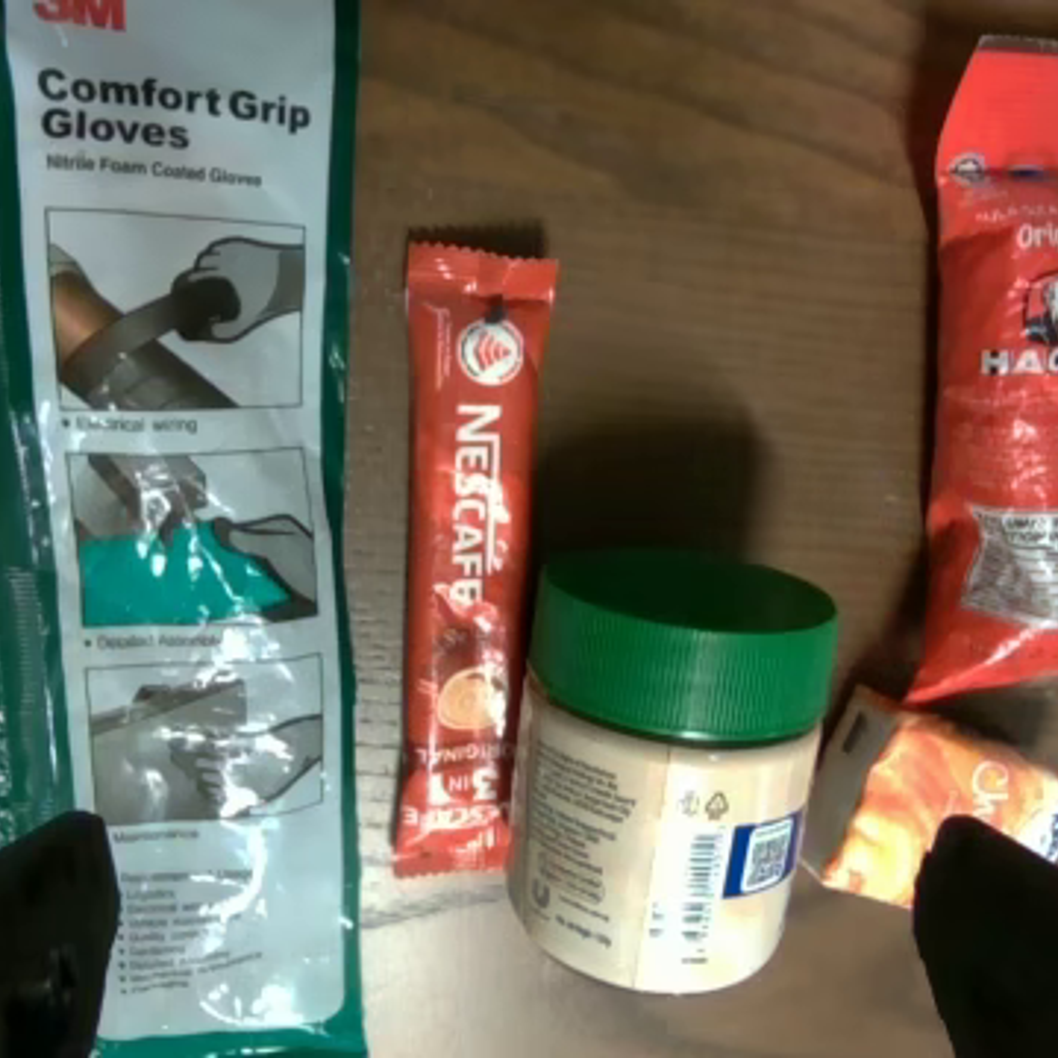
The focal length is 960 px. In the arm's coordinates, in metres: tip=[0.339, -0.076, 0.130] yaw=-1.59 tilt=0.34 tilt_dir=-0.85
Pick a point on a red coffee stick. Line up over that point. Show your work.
Red coffee stick: at (465, 559)
Going straight down, the gripper lands at: (358, 540)
Offset right in the image ≈ 0.023 m
Offset up in the image ≈ -0.004 m
Image right, in the arm's axes = (cos(yaw), sin(yaw)) = (cos(-1.59), sin(-1.59)) = (-0.019, -1.000)
Image up, in the arm's axes = (-sin(yaw), cos(yaw)) = (1.000, -0.019)
Move = offset right × image right + offset up × image up = 0.023 × (-0.019, -1.000) + (-0.004) × (1.000, -0.019) = (-0.004, -0.023) m
New position = tip + move = (0.339, -0.076) + (-0.004, -0.023) = (0.335, -0.099) m
Distance to move = √((-0.004)² + (-0.023)²) = 0.023 m
Lined up already (within 0.02 m)? 0.023 ≥ 0.02, so no
